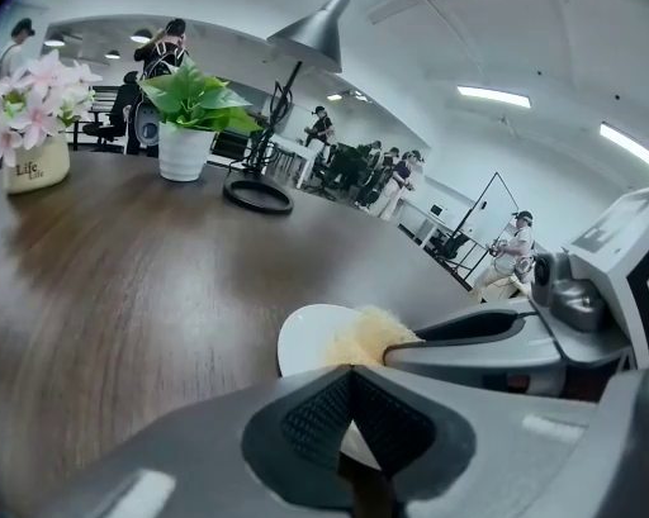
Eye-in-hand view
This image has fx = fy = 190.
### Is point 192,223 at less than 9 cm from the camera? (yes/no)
No

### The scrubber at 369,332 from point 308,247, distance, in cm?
19.0 cm

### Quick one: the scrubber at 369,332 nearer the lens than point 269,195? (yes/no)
Yes

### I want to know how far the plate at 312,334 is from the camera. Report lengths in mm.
149 mm

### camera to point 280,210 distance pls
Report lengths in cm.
35.0 cm

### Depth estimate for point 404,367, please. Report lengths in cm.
9.8 cm

